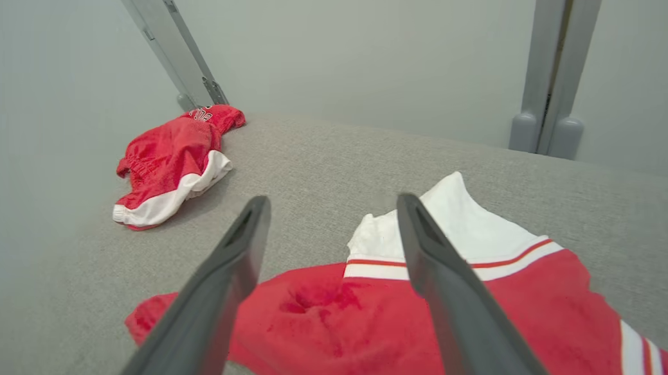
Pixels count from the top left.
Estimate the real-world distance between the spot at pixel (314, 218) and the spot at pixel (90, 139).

0.892 meters

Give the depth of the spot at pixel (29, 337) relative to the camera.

0.331 meters

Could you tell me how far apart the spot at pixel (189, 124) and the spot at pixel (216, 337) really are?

0.415 meters

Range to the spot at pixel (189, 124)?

0.427 meters

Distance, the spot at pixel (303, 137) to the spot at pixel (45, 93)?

0.786 meters

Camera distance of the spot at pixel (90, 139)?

0.874 meters

